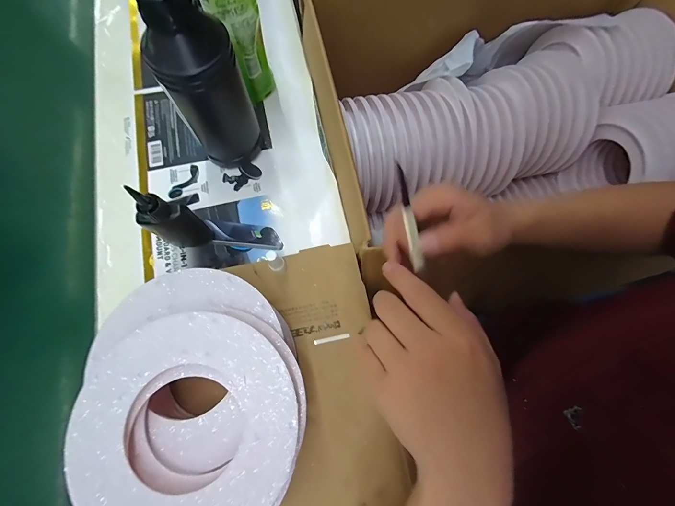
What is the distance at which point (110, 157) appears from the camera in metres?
0.460

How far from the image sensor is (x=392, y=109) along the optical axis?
0.499 meters

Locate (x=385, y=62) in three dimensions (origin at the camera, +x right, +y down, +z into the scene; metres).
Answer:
(0.095, -0.379, 0.625)

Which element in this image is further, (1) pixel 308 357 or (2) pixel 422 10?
(2) pixel 422 10

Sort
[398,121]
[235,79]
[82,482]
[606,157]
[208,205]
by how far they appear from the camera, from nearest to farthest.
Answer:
[82,482] → [235,79] → [208,205] → [398,121] → [606,157]

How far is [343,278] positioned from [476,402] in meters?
0.236

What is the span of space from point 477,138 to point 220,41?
0.388 meters

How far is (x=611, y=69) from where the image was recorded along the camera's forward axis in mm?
506

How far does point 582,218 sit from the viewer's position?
1.070 ft

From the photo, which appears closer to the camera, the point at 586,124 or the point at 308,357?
the point at 308,357

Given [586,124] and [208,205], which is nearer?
[208,205]

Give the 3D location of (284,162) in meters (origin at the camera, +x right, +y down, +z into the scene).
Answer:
(-0.079, -0.134, 0.468)

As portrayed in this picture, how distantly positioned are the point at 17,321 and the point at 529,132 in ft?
3.261

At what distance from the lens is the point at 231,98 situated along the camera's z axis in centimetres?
37.3

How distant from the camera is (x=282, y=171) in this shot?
46.2 cm

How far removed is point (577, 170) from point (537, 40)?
0.246 metres

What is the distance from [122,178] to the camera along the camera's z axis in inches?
17.79

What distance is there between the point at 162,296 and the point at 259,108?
1.067ft

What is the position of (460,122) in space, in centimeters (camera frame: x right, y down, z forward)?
(19.5, -20.6, 49.7)

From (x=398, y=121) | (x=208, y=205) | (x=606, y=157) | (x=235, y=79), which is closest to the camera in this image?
(x=235, y=79)

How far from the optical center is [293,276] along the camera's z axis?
41.5 cm

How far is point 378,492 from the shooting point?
0.343 meters

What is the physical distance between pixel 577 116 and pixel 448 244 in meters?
0.443
